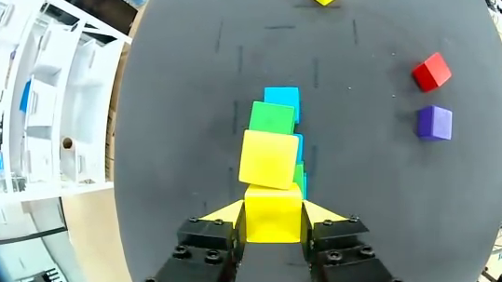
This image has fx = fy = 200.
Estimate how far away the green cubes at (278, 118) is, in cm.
14.4
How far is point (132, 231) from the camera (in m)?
0.221
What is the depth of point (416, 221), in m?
0.162
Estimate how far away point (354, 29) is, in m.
0.191
